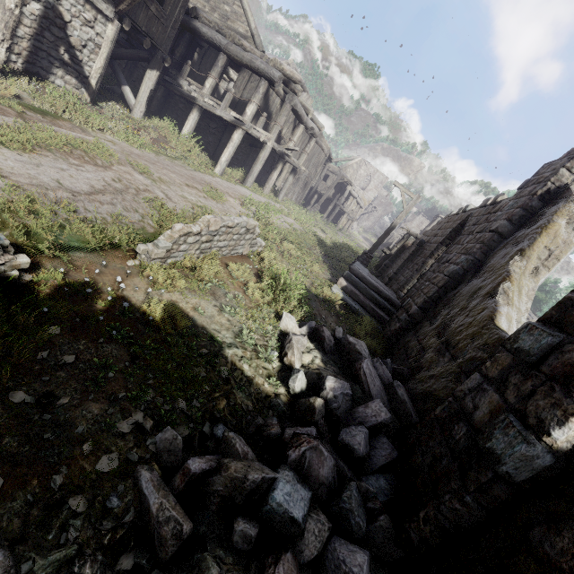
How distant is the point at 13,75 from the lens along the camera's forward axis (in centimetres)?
731

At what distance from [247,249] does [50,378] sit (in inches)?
203

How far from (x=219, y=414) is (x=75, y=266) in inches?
106

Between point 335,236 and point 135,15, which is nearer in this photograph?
point 135,15

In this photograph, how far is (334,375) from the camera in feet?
15.1

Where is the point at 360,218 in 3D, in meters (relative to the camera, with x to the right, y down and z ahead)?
(18.35, -17.02, 71.19)

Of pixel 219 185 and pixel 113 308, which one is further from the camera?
pixel 219 185

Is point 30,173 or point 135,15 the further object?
point 135,15

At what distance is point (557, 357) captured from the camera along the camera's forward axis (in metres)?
2.72

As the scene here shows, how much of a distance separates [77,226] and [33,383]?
7.87 ft

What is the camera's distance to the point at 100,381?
9.23ft

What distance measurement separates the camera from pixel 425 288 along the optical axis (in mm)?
8359

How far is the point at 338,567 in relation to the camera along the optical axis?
2264mm

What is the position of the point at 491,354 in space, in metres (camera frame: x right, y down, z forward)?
(2.97, 0.99, 4.18)

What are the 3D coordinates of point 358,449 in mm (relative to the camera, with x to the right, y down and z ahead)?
(853, 1947, 3434)

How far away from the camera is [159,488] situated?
2.34 meters

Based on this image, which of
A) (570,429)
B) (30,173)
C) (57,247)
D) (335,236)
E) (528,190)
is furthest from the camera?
(335,236)

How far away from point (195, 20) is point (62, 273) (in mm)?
14991

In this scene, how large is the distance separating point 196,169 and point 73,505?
10.6m

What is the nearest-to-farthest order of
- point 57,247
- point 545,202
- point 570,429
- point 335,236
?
1. point 570,429
2. point 57,247
3. point 545,202
4. point 335,236

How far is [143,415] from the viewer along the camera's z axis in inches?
111

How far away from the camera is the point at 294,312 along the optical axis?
6.00 m

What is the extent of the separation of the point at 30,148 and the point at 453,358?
26.2 feet
